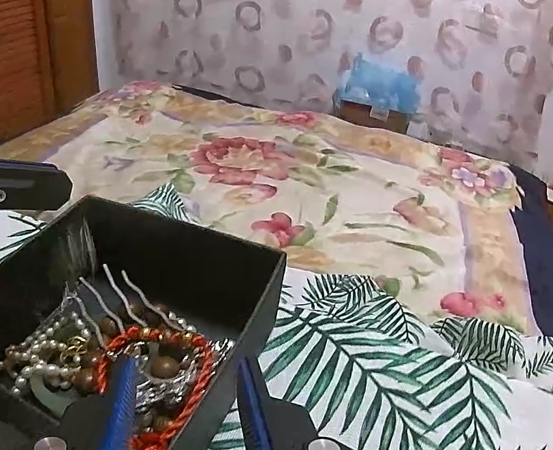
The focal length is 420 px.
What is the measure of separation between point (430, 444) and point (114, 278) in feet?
0.686

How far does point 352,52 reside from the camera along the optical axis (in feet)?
6.019

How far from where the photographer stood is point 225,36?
1.926 m

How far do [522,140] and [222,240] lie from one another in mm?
1994

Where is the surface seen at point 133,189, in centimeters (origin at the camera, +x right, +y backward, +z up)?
(-31.3, -88.7, 8.1)

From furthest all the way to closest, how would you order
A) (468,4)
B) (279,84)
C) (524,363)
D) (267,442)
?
1. (279,84)
2. (468,4)
3. (524,363)
4. (267,442)

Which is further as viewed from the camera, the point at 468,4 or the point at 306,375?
the point at 468,4

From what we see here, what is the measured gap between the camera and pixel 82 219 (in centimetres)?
23.2

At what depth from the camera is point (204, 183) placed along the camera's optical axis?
94.3 centimetres

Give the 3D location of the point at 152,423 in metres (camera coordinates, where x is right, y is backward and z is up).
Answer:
(-0.046, -0.144, -0.077)

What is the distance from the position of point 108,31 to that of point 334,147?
1.616 metres

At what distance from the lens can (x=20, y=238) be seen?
0.283 metres

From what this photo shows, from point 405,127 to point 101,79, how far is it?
1.686m

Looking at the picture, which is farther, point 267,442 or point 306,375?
point 306,375

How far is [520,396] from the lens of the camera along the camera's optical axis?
0.701ft

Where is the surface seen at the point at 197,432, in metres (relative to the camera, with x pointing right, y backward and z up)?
(-0.028, -0.144, -0.079)

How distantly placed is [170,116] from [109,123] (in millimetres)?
203

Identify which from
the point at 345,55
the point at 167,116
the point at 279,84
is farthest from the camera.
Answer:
the point at 279,84

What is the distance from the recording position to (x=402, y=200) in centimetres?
98.5

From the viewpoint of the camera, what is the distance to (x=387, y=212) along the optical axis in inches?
36.61

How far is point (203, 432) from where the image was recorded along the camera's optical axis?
0.151 metres

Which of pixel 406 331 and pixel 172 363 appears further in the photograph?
pixel 406 331

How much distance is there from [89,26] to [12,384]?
7.584ft
